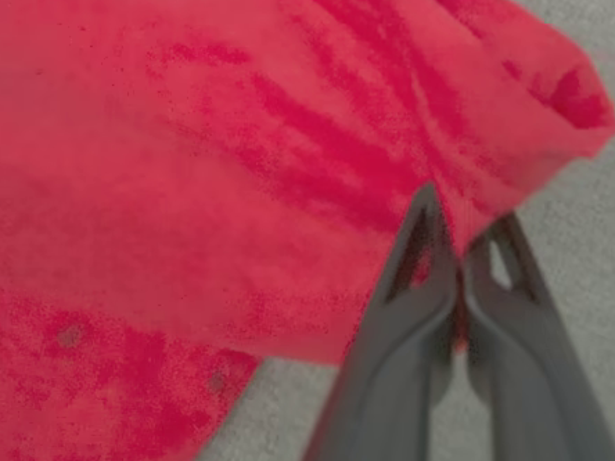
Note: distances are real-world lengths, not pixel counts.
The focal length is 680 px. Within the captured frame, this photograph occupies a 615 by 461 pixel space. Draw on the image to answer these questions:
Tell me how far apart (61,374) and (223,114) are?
78 mm

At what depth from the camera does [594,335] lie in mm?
187

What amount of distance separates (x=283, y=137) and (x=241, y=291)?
0.041 m

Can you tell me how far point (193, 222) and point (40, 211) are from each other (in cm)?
3.8

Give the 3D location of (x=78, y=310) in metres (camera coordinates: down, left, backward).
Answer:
(0.020, 0.057, -0.192)

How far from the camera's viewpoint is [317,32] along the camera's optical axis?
18.1 cm

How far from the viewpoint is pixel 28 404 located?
19.2 cm

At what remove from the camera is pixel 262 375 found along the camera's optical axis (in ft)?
0.627

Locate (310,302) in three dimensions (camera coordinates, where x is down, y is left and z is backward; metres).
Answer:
(0.018, -0.001, -0.177)

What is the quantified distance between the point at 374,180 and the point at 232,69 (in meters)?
0.049

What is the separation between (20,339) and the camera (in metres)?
0.194

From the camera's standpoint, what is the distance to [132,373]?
19.1cm

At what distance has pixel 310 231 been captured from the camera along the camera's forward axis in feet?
0.585

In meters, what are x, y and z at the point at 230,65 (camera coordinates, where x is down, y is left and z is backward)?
(-0.045, 0.020, -0.185)

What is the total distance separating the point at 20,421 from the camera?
0.191m

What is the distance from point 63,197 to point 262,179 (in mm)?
49

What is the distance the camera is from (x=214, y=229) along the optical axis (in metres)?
0.182
